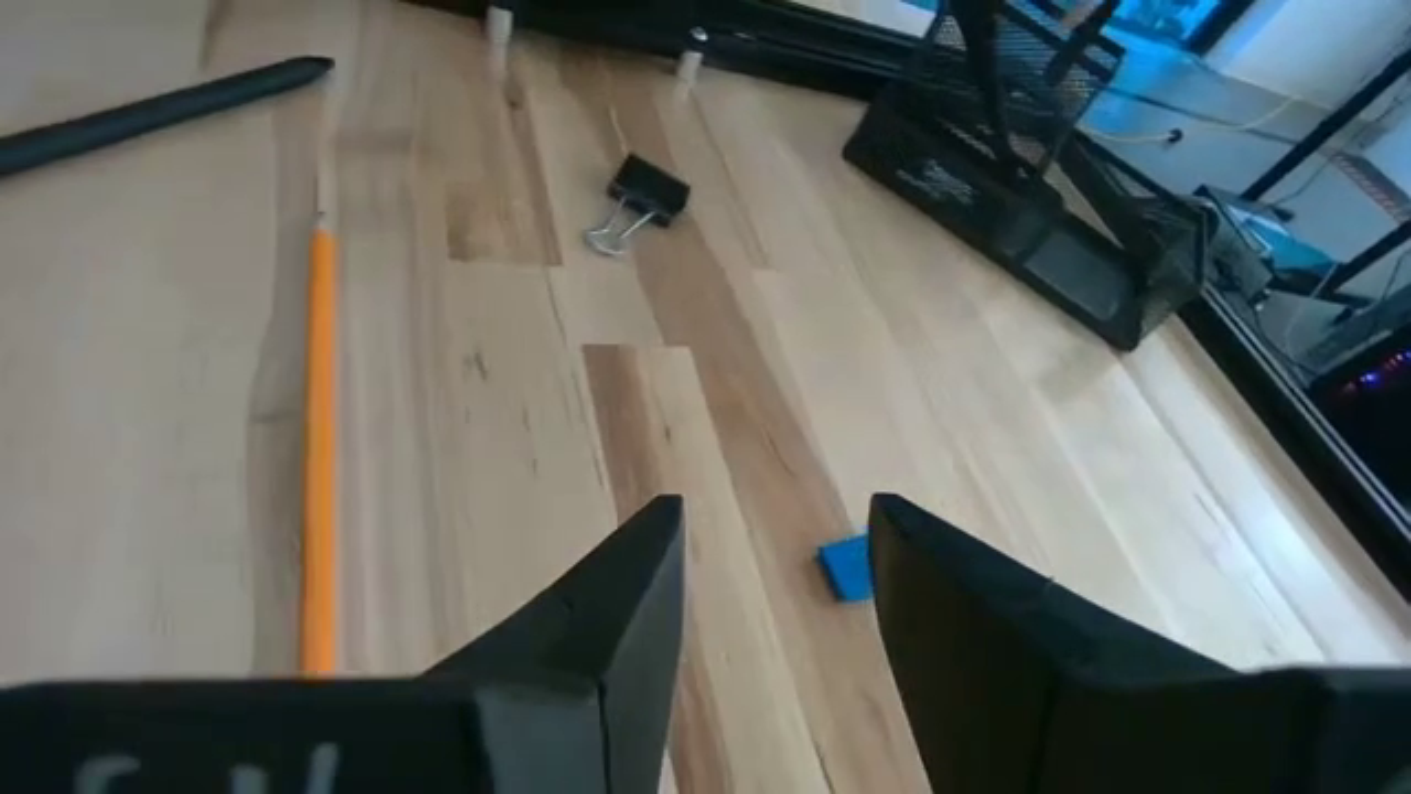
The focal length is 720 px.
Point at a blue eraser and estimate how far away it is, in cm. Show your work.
Position in the image: (845, 567)
Opposite edges: (839, 540), (864, 601)
Span in pixels = √((864 − 839)² + (601 − 540)²) = 66 px
Physical span ≈ 2.2 cm
Depth = focal length × physical span / span in pixels = 720 × 2.2 / 66 = 24.0 cm
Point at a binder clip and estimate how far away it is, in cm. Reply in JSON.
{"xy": [642, 199], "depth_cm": 31.6}
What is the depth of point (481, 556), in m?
0.20
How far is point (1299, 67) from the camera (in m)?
3.81
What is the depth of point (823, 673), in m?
0.22
